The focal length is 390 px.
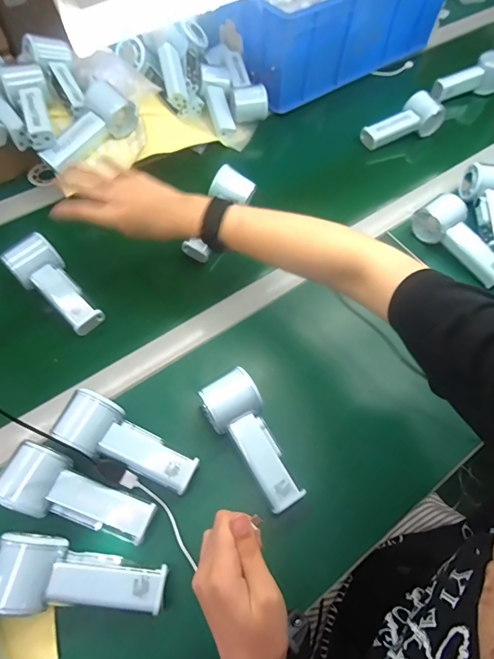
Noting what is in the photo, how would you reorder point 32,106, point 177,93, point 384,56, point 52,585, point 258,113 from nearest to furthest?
1. point 52,585
2. point 32,106
3. point 177,93
4. point 258,113
5. point 384,56

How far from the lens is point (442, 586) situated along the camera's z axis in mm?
299

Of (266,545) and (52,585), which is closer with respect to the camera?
(52,585)

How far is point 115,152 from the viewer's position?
23.01 inches

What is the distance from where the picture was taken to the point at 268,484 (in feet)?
1.315

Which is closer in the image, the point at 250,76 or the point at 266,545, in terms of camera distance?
the point at 266,545

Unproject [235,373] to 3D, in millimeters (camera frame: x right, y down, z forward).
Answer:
(-13, 49, 437)

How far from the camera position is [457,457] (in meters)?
0.495

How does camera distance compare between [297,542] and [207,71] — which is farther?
[207,71]

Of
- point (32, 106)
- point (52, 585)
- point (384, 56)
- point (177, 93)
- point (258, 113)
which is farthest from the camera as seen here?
point (384, 56)

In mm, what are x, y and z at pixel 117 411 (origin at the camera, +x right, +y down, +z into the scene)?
(-139, 88, 418)

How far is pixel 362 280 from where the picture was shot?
1.273 feet

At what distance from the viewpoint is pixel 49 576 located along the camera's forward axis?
348 mm

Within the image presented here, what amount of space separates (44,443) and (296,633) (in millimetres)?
291

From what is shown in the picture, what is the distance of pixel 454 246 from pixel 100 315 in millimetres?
513

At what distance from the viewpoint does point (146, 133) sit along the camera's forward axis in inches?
23.56

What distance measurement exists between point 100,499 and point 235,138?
0.622 m

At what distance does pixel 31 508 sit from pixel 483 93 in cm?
107.3

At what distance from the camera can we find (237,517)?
0.291m

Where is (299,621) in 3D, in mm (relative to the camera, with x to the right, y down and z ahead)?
(45, 249, 334)

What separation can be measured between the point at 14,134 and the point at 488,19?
1202mm

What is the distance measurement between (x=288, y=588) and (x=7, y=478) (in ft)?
1.318

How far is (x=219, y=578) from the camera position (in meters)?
0.271
